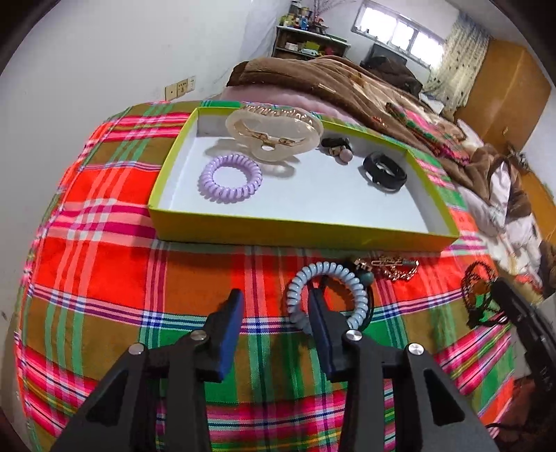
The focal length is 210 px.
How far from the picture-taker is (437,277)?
0.166 metres

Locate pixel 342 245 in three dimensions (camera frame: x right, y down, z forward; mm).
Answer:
(49, 5, 151)

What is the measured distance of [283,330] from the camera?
120 mm

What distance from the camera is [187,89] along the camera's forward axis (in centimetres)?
90.6

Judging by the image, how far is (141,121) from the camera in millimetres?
208

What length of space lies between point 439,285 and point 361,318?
11.2 centimetres

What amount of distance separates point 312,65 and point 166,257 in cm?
63.4

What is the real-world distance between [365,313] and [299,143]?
0.152 m

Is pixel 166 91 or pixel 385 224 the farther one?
pixel 166 91

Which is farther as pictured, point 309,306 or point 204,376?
point 309,306

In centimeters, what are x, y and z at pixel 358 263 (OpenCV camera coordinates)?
(5.9, 1.7, 14.3)

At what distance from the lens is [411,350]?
6.2 cm

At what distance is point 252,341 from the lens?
11.2 cm

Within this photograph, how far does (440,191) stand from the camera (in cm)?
26.6

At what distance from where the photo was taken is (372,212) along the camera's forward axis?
0.620ft

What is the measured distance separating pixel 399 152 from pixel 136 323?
33.7cm

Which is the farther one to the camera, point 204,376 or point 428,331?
point 428,331

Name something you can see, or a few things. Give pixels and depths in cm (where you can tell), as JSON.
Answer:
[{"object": "tray", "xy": [299, 231], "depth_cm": 13.2}, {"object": "gold chain", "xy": [393, 267]}, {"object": "purple coil tie", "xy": [230, 181]}]
